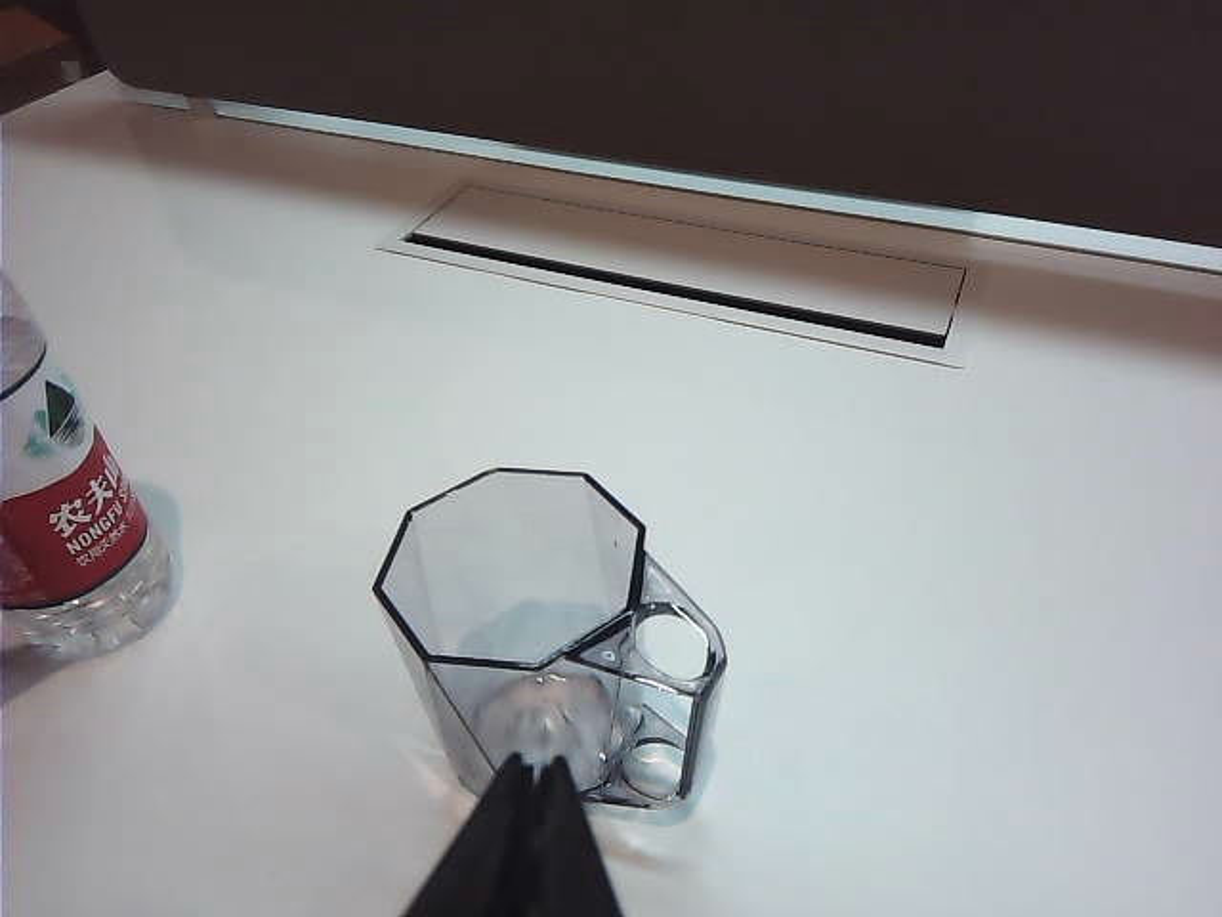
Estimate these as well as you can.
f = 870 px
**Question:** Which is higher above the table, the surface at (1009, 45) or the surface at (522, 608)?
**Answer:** the surface at (1009, 45)

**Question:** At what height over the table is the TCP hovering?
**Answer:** 20.6 cm

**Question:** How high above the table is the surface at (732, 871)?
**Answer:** 0.0 cm

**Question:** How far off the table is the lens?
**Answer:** 29.7 cm

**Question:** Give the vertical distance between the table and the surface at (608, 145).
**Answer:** 3.2 cm

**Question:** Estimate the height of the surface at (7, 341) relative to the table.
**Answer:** 13.3 cm

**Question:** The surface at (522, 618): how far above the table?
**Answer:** 4.2 cm

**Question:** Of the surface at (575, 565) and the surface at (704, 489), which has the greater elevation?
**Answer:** the surface at (575, 565)

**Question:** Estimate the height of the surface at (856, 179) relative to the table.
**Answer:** 3.3 cm

